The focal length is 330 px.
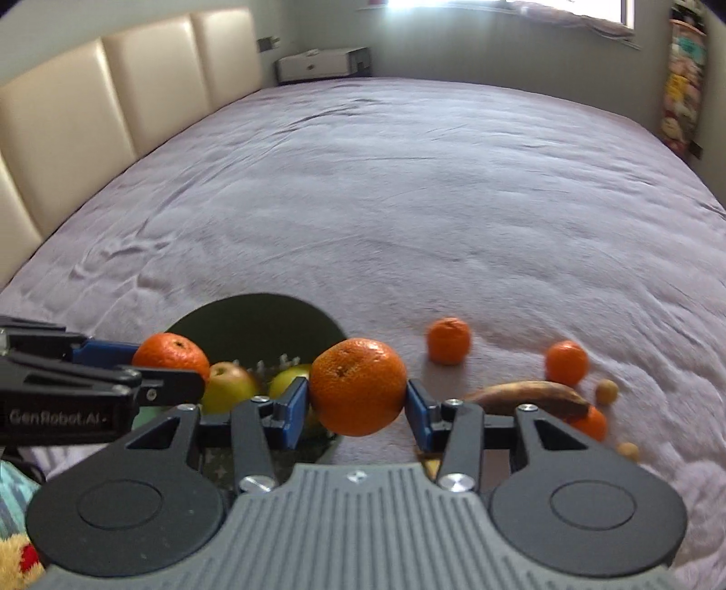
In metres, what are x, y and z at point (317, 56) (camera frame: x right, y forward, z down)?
(-0.237, 1.599, -1.464)

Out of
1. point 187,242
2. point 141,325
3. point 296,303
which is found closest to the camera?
point 296,303

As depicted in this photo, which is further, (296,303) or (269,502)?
(296,303)

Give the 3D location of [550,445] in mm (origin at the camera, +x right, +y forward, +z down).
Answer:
(51, 74, 37)

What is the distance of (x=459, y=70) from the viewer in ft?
5.536

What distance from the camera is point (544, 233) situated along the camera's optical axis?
44.9 centimetres

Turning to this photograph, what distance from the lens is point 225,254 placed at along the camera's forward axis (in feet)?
1.603

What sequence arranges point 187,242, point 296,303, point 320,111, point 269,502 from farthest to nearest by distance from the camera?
point 320,111 > point 187,242 > point 296,303 > point 269,502

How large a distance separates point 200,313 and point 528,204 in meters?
0.514

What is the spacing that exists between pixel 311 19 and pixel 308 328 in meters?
2.404

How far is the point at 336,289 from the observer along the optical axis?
41.4cm

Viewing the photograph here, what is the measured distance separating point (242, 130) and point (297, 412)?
1111 mm

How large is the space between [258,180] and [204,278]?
0.998 ft

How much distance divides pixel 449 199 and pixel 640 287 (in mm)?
335

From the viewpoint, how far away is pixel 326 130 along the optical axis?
2.760 feet

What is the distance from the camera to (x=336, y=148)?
2.418 feet

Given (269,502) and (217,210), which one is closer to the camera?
(269,502)

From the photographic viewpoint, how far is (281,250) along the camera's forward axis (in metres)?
0.480

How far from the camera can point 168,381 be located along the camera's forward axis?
141 mm

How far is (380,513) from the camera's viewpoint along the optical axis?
50 millimetres

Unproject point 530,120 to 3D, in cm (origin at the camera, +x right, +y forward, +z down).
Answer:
(52.4, 82.5, -56.3)

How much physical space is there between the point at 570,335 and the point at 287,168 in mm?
626
